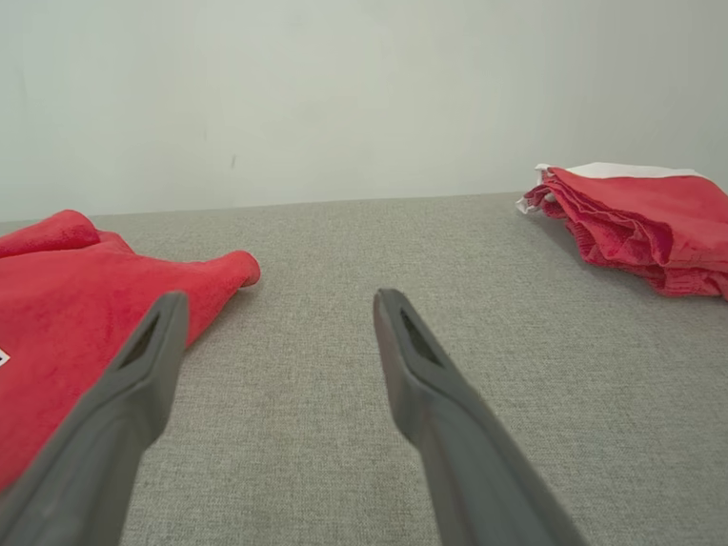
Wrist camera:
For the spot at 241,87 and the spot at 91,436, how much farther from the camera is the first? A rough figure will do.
51 centimeters.
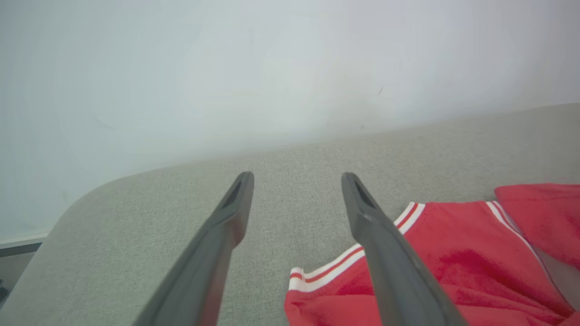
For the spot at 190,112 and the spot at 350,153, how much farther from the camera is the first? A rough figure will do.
7 centimeters.
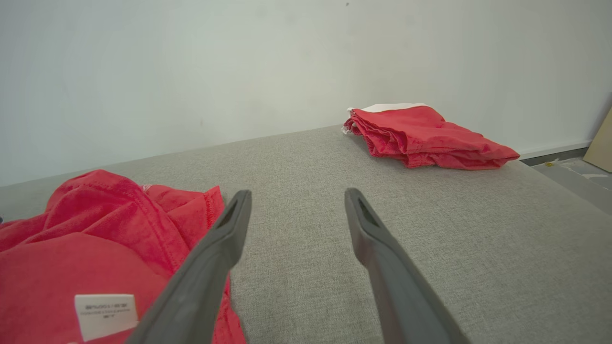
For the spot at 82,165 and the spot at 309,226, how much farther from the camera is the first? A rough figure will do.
36 centimeters.
